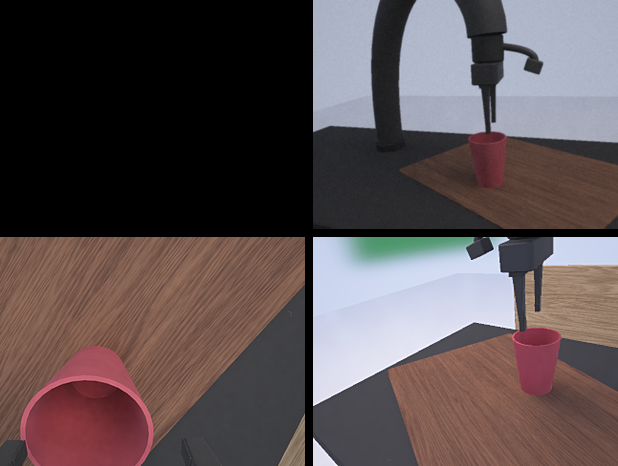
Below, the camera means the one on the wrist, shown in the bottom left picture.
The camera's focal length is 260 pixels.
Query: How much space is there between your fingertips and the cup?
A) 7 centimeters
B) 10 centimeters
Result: B
